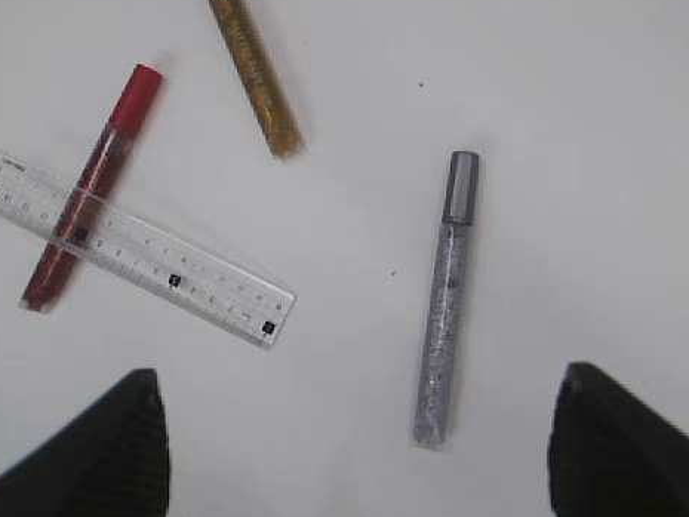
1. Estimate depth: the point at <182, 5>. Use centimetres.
The point at <182, 5> sits about 36.0 centimetres away.
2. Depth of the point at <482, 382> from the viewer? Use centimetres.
The point at <482, 382> sits about 31.8 centimetres away.
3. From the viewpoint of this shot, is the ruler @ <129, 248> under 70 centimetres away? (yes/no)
Yes
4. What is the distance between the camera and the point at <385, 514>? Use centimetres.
The point at <385, 514> sits about 32.3 centimetres away.
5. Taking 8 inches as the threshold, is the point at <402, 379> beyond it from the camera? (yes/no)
Yes
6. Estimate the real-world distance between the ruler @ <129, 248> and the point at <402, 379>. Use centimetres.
Roughly 14.2 centimetres in a straight line.
